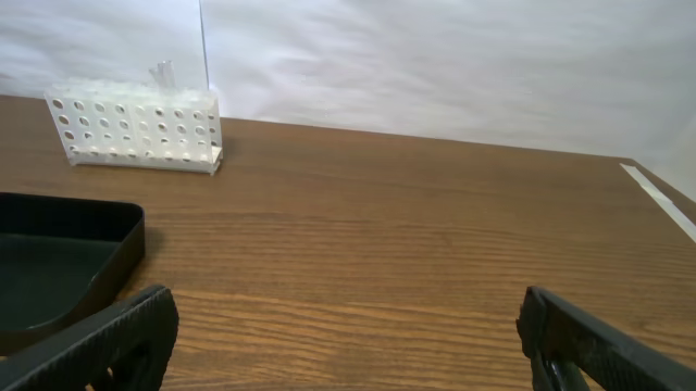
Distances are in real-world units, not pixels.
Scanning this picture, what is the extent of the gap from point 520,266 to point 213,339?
0.998ft

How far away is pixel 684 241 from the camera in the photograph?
0.44 meters

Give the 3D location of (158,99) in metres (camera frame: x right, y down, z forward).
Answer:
(-0.222, -0.118, 0.418)

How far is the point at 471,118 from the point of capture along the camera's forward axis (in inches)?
23.98

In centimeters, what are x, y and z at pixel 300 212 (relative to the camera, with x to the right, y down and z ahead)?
(-5.3, 1.6, 41.3)

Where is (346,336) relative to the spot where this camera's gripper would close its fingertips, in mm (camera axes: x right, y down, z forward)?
(0, 79, 184)

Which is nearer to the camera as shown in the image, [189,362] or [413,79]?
[189,362]

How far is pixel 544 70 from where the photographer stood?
1.829 ft

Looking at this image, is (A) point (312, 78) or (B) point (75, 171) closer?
(B) point (75, 171)

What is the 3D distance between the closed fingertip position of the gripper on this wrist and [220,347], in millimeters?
206

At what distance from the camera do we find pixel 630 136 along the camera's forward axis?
0.62m

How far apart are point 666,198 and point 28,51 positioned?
3.313ft

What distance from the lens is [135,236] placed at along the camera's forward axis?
0.982ft

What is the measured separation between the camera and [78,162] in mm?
450

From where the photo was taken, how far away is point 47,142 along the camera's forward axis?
48.5cm

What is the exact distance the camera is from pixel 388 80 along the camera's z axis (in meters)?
0.58

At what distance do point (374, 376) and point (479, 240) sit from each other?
0.21 metres

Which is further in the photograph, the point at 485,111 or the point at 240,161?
the point at 485,111

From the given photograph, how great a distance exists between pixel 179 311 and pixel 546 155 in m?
0.61

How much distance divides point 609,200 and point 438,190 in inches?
10.06

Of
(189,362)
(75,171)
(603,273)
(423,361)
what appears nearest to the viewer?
(189,362)

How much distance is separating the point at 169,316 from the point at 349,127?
554 mm

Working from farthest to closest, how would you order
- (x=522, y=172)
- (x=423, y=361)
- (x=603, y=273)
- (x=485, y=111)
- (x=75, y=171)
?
(x=485, y=111) > (x=522, y=172) > (x=75, y=171) > (x=603, y=273) > (x=423, y=361)

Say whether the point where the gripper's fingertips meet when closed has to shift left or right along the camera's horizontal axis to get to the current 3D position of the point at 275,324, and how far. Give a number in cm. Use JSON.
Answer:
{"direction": "left", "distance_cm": 5.7}

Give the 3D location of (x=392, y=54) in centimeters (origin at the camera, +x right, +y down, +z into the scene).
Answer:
(7.2, -22.6, 55.6)

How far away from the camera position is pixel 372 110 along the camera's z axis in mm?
608

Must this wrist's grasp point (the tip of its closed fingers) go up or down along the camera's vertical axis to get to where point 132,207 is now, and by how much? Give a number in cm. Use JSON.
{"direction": "up", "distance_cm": 2.2}
